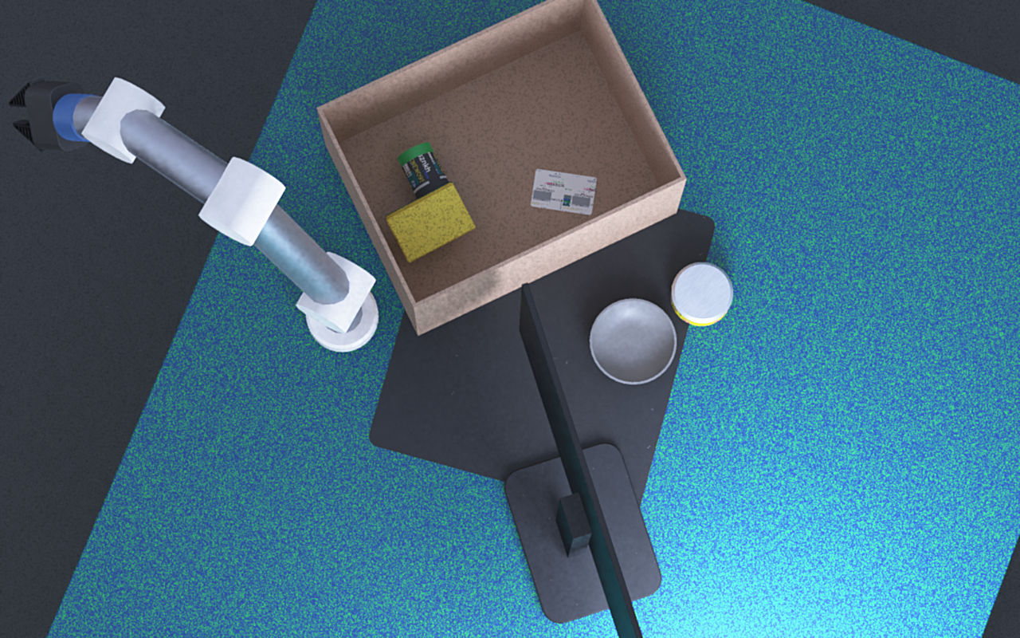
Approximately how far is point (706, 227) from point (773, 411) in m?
0.273

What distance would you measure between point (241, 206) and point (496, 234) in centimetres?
62.8

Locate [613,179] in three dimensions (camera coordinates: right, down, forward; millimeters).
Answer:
(145, -196, 4163)

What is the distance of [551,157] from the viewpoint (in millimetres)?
4168

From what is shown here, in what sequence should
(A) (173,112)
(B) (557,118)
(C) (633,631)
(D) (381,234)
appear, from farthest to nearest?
(A) (173,112), (B) (557,118), (D) (381,234), (C) (633,631)

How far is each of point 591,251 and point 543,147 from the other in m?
0.165

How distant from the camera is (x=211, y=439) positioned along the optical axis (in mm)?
4101

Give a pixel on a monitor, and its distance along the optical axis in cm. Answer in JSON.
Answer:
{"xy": [578, 525], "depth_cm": 380.3}

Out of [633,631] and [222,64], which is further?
[222,64]

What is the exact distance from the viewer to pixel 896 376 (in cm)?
412.2

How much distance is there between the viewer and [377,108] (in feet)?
13.414

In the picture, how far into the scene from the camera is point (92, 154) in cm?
486.0

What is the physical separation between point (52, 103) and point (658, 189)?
801 mm

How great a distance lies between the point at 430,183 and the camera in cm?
411.0

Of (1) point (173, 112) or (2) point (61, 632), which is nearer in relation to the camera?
(2) point (61, 632)

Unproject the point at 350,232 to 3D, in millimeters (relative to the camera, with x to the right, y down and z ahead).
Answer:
(-223, -121, 4152)

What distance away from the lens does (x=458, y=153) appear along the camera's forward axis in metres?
4.168

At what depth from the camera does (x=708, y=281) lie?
13.474 feet

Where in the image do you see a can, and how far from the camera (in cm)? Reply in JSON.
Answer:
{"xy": [701, 293], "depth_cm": 410.4}
